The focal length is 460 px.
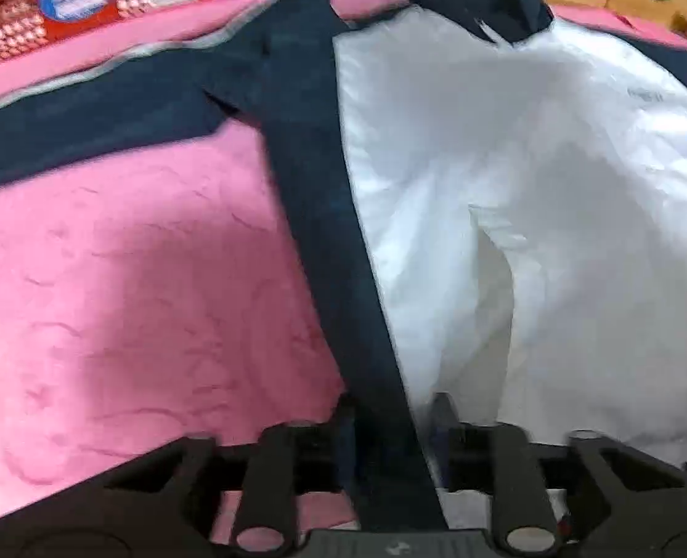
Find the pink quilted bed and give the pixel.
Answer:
(91, 295)

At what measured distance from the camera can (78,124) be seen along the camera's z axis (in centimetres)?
29.4

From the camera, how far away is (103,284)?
0.207 metres

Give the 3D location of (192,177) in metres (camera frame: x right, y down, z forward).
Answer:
(-0.088, -0.059, 0.254)

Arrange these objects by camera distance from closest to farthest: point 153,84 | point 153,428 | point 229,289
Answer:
point 153,428 < point 229,289 < point 153,84

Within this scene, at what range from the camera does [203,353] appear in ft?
0.609

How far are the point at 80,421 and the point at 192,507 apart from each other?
12.7 centimetres

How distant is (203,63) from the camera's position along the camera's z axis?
1.101ft

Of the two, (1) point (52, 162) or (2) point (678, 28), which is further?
(2) point (678, 28)

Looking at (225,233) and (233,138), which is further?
(233,138)

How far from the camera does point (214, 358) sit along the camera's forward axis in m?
0.184

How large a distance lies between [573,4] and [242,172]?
62.7 centimetres

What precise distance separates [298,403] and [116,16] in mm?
529

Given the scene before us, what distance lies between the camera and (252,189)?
0.810ft

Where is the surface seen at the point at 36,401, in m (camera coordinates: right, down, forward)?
(-0.139, 0.052, 0.167)

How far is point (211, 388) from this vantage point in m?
0.176

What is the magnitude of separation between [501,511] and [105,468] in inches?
6.10

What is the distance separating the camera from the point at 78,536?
0.054 meters
